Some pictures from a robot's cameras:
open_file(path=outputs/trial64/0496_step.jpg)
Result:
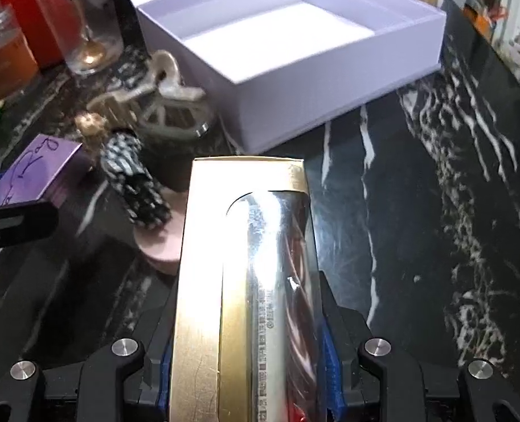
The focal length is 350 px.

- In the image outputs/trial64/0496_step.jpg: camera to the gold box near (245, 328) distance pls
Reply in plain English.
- I'd estimate 82 millimetres.
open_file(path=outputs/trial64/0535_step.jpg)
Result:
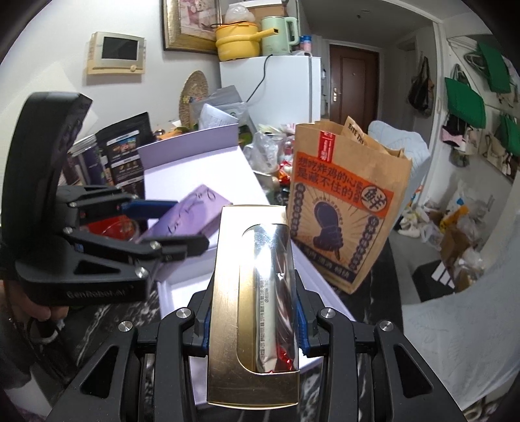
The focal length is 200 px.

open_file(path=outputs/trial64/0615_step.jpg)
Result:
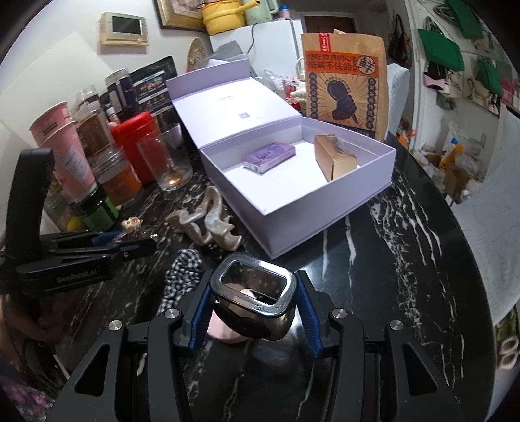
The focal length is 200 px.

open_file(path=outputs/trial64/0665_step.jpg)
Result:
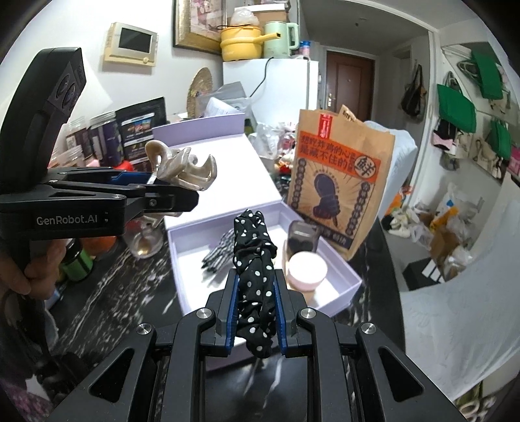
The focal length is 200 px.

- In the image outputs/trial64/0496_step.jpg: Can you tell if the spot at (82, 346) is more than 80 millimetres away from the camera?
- yes
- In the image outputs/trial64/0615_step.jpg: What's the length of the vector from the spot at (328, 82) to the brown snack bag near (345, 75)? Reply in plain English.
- Around 38 millimetres.
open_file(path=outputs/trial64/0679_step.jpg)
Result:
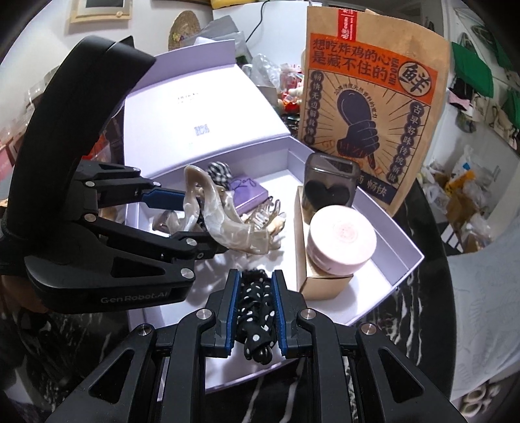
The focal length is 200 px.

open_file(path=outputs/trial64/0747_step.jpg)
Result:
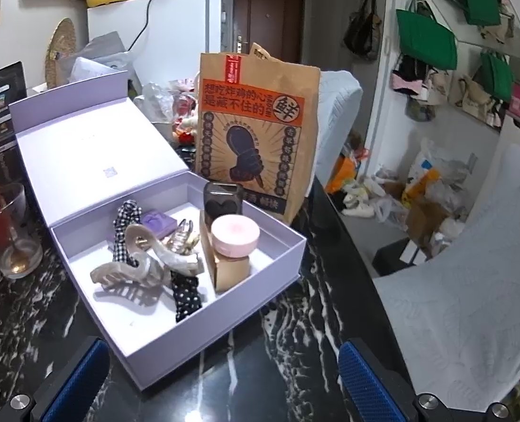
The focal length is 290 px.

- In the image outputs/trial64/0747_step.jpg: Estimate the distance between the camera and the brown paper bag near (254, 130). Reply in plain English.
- 371 millimetres from the camera.
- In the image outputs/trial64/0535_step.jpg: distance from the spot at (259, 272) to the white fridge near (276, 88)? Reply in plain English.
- Somewhere around 986 millimetres.
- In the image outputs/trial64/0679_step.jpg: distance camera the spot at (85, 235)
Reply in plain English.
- Its depth is about 67 millimetres.
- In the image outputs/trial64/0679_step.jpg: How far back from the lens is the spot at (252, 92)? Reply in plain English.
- Roughly 272 millimetres.
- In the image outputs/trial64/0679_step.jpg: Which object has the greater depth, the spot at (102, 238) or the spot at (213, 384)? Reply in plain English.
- The spot at (213, 384).
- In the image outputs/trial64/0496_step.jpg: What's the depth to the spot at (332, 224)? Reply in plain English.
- It's roughly 197 millimetres from the lens.
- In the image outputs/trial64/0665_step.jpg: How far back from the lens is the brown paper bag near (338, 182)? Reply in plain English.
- 290 millimetres from the camera.
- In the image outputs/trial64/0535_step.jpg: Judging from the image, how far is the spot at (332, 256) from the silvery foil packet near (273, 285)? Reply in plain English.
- Somewhere around 231 millimetres.
